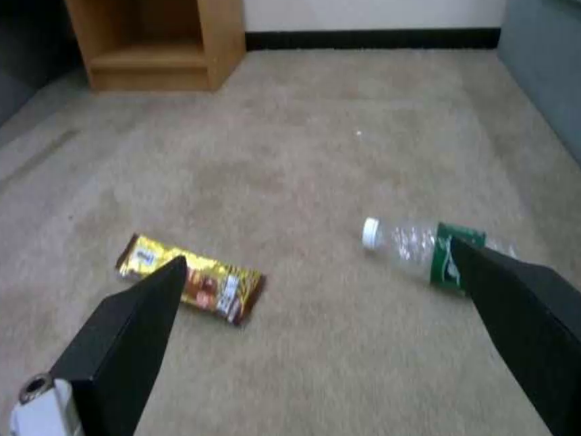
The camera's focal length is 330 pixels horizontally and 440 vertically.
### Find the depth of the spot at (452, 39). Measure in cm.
Measured from the camera, the spot at (452, 39) is 104.5 cm away.

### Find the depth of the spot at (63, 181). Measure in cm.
Measured from the camera, the spot at (63, 181) is 65.1 cm away.

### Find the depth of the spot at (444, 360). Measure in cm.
Measured from the camera, the spot at (444, 360) is 35.1 cm away.

